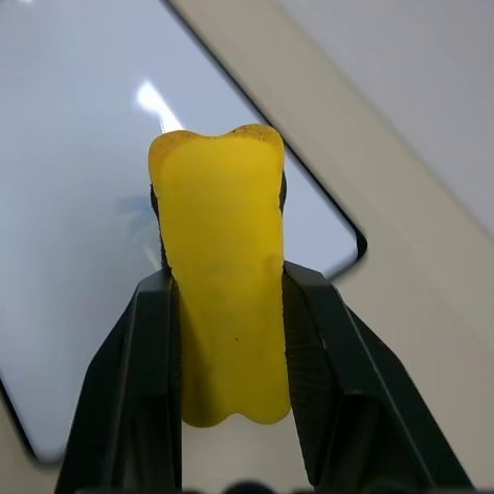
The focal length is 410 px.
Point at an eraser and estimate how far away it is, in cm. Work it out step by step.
Location: (224, 295)
Edges: (215, 136), (229, 416)
Apparent span = sqrt((229 - 215)^2 + (416 - 136)^2) = 280 px
True span ≈ 6.1 cm
Distance = focal length * true span / apparent span = 410 * 6.1 / 280 = 8.9 cm
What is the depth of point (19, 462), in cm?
21.6
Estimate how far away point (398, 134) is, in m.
0.252
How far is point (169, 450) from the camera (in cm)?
6.5
